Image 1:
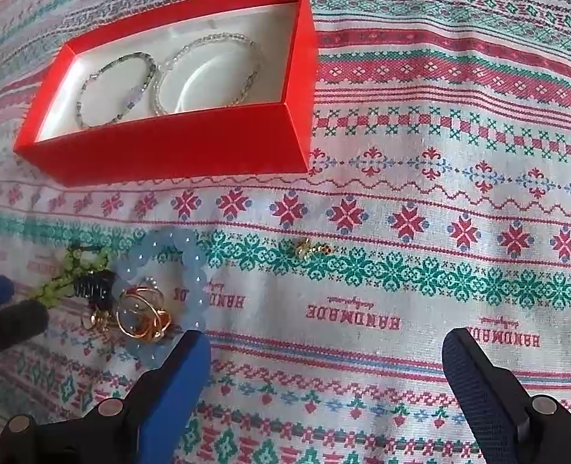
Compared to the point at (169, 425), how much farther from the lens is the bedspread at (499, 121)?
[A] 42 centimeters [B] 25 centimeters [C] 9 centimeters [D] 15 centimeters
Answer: [C]
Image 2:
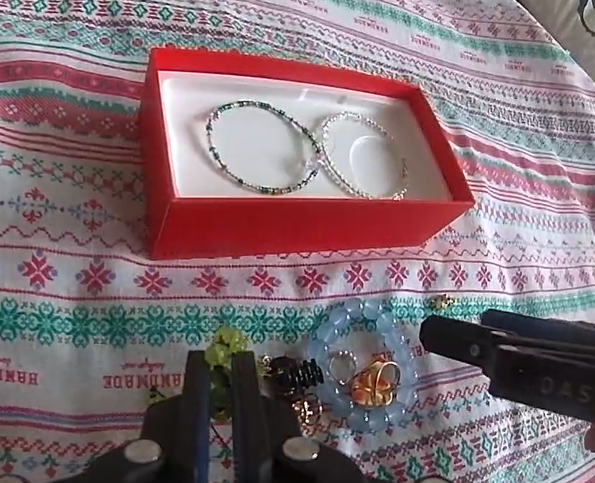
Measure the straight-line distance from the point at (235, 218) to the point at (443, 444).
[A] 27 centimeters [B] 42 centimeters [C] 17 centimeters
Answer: [C]
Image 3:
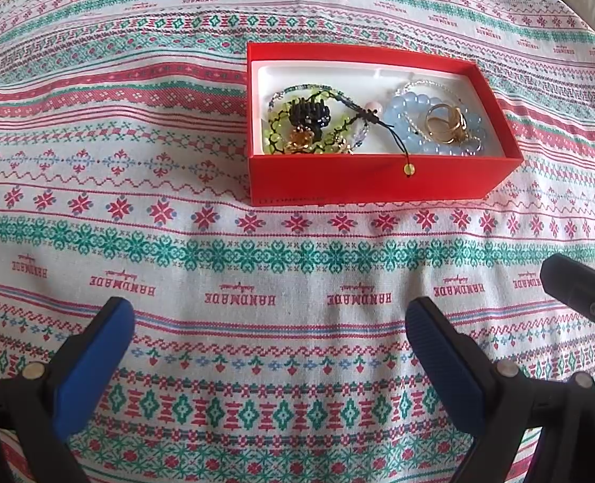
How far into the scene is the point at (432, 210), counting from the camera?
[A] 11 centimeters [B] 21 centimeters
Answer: [B]
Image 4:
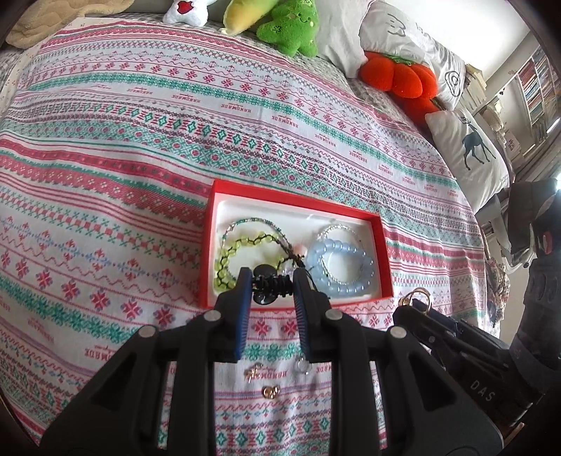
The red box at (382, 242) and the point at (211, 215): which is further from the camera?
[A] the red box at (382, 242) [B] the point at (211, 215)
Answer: [A]
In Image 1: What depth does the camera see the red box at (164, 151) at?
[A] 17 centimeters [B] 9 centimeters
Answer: [A]
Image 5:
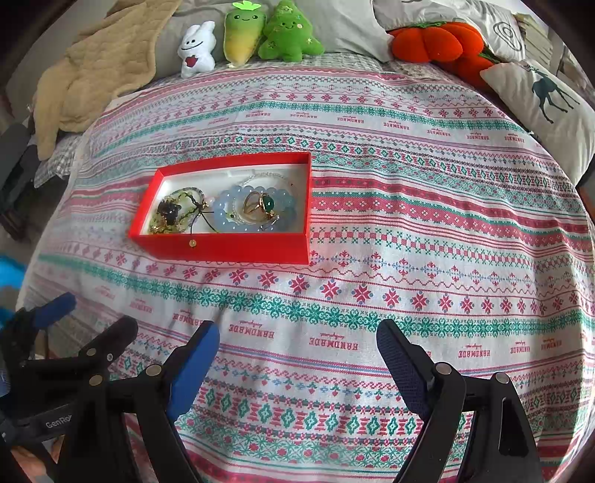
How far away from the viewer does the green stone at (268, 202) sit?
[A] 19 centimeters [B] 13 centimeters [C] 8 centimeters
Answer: [A]
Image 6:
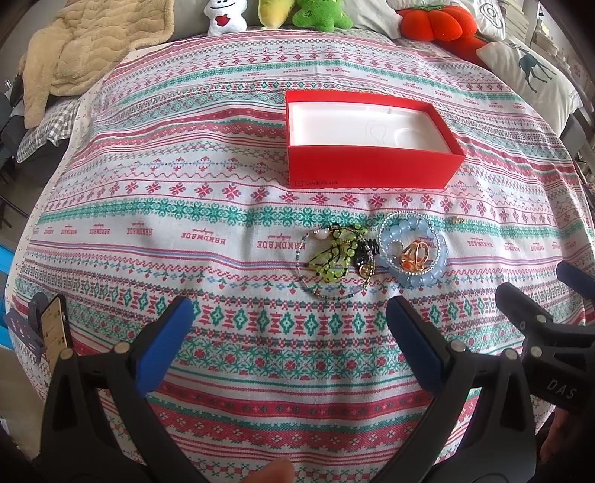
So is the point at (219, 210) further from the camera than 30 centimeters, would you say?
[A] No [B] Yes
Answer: [A]
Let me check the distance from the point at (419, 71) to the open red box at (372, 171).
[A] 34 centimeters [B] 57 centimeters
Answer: [A]
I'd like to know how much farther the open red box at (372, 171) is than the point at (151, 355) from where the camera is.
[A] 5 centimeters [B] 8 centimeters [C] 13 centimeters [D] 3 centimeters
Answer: [C]
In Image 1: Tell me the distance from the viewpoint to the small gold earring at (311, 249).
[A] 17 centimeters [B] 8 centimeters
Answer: [A]
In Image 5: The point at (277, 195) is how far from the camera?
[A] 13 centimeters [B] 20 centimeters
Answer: [B]
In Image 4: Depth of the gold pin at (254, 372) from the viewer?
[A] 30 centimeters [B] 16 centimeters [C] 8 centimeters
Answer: [B]
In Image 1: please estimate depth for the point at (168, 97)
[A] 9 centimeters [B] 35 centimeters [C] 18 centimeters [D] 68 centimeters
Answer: [C]
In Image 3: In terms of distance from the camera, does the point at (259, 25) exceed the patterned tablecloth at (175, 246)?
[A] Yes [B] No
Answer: [A]
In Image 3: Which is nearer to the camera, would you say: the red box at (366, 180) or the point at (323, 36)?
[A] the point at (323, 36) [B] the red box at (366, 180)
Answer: [B]
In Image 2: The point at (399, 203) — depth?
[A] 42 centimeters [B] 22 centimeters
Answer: [B]
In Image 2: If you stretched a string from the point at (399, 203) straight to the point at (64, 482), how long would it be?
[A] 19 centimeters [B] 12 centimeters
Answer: [A]
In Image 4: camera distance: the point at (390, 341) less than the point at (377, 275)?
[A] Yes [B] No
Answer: [A]
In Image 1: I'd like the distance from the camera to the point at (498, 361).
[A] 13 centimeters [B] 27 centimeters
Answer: [A]
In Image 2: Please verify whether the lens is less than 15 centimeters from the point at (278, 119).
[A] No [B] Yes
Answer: [A]
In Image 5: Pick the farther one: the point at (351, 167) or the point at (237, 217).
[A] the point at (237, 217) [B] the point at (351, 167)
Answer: [B]
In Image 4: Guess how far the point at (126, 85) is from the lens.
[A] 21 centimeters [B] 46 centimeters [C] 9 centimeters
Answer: [A]
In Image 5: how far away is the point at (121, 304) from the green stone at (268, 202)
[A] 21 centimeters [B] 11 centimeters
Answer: [A]
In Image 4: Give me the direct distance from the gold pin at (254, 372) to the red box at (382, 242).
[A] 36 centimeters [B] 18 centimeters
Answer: [B]
